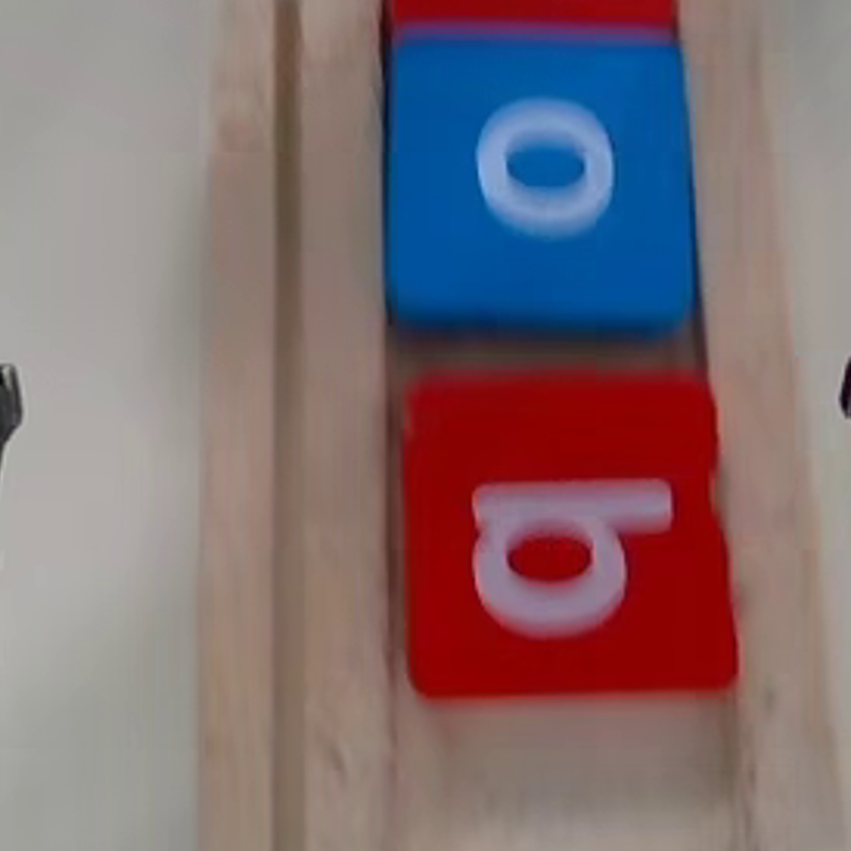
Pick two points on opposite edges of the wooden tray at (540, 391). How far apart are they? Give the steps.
Physical size ≈ 6.1 cm
Edges: (209, 391), (796, 391)
Size in pixels = 796 - 209 = 587 px
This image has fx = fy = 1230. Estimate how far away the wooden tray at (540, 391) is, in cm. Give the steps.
Distance from the camera = focal length * physical size / size in pixels = 1230 * 6.1 / 587 = 12.8 cm
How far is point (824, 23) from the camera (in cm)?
14.2
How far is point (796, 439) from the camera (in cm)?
12.7
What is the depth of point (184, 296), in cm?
13.9
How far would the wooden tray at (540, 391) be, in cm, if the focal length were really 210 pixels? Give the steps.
Distance from the camera = focal length * physical size / size in pixels = 210 * 6.1 / 587 = 2.2 cm
